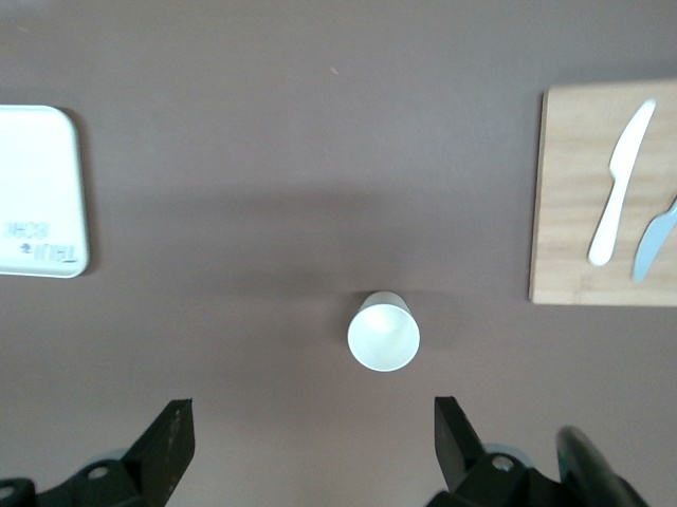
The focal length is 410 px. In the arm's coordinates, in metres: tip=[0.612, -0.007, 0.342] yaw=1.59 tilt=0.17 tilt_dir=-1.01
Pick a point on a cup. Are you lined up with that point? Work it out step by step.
Cup: at (391, 351)
Where the gripper would land: (369, 248)
Offset right in the image ≈ 0.029 m
Offset up in the image ≈ -0.104 m
Image right, in the arm's axes = (cos(yaw), sin(yaw)) = (cos(1.59), sin(1.59)) = (-0.019, 1.000)
Image up, in the arm's axes = (-sin(yaw), cos(yaw)) = (-1.000, -0.019)
Move = offset right × image right + offset up × image up = 0.029 × (-0.019, 1.000) + (-0.104) × (-1.000, -0.019) = (0.103, 0.031) m
New position = tip + move = (0.612, -0.007) + (0.103, 0.031) = (0.715, 0.024) m
Distance to move = √(0.103² + 0.031²) = 0.108 m
Lined up (within 0.02 m)? 0.108 ≥ 0.02, so no
